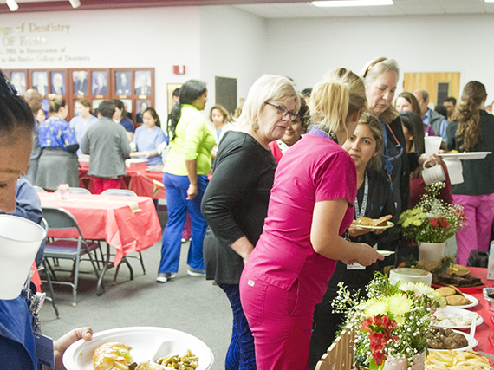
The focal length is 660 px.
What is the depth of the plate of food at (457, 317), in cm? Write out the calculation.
Endpoints: (433, 315), (483, 319)
Physical size ≈ 19.5 cm
Size in the image = √((483 − 433)² + (319 − 315)²) = 50 px
Depth = focal length × physical size / size in the image = 660 × 19.5 / 50 = 257.4 cm
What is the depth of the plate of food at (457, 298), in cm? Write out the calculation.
Endpoints: (437, 288), (473, 306)
Physical size ≈ 17.5 cm
Size in the image = √((473 − 437)² + (306 − 288)²) = 40 px
Depth = focal length × physical size / size in the image = 660 × 17.5 / 40 = 288.8 cm
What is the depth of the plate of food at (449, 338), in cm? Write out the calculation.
Endpoints: (427, 339), (477, 341)
Physical size ≈ 17.4 cm
Size in the image = √((477 − 427)² + (341 − 339)²) = 50 px
Depth = focal length × physical size / size in the image = 660 × 17.4 / 50 = 229.7 cm
